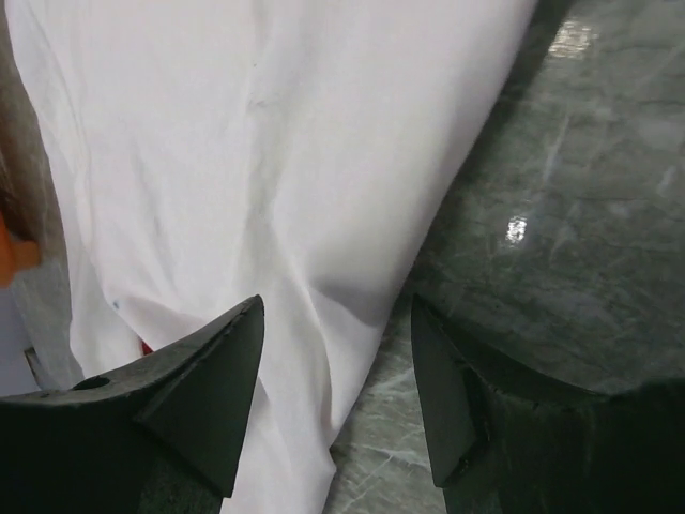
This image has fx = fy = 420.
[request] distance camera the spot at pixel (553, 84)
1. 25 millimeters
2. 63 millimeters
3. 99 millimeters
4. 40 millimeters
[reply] 3
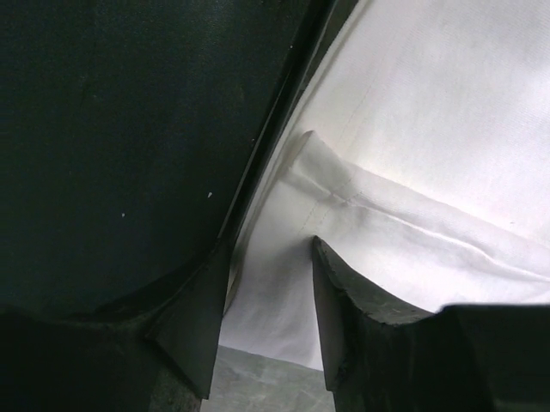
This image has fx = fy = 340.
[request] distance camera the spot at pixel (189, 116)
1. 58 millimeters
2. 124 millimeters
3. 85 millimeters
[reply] 2
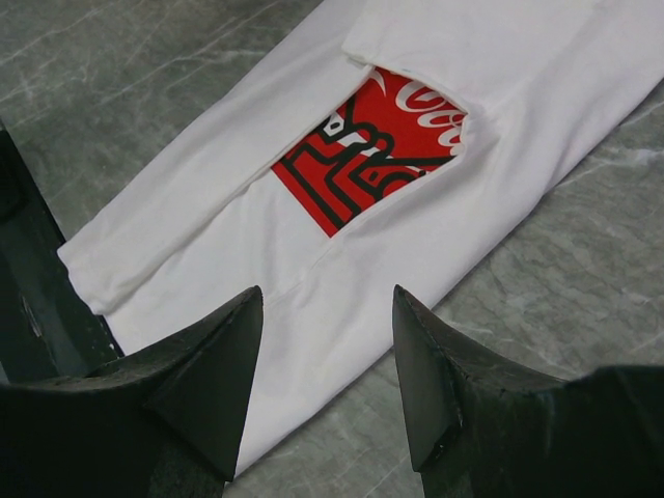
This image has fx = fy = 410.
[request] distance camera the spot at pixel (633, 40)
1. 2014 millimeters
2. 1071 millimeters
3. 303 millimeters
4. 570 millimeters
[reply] 3
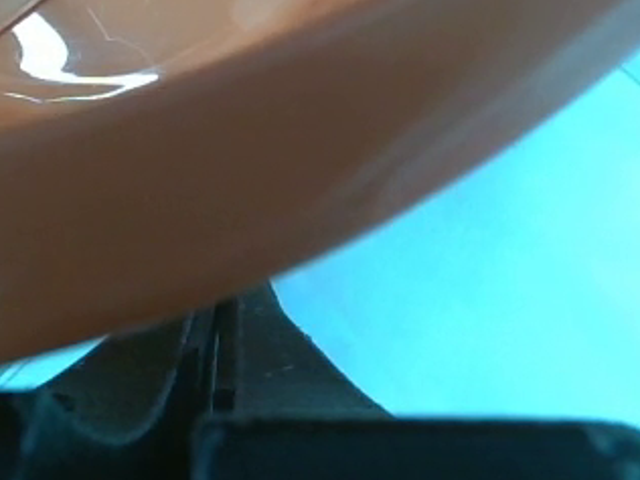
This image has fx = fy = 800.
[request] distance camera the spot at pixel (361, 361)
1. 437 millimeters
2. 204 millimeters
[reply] 2
